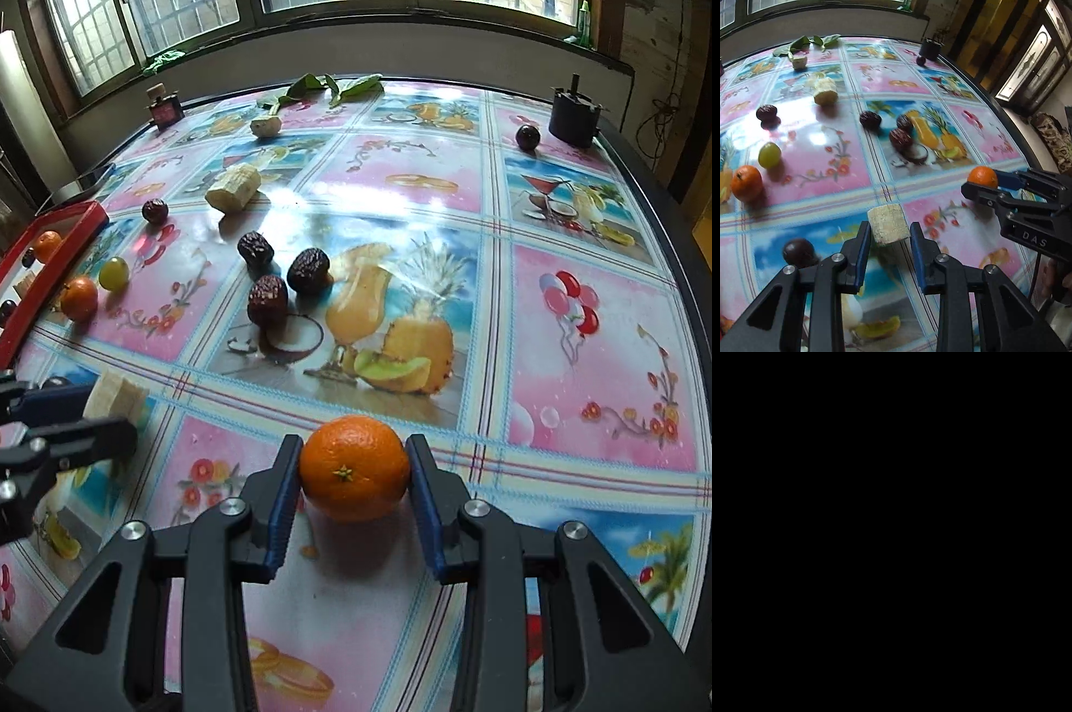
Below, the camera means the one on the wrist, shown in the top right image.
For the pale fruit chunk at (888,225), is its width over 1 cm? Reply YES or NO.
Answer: YES
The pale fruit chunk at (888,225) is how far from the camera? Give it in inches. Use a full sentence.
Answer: In this image, the depth of the pale fruit chunk at (888,225) is roughly 4 in.
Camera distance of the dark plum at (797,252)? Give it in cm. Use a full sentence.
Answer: From the viewpoint of this photo, the dark plum at (797,252) is 9 cm away.
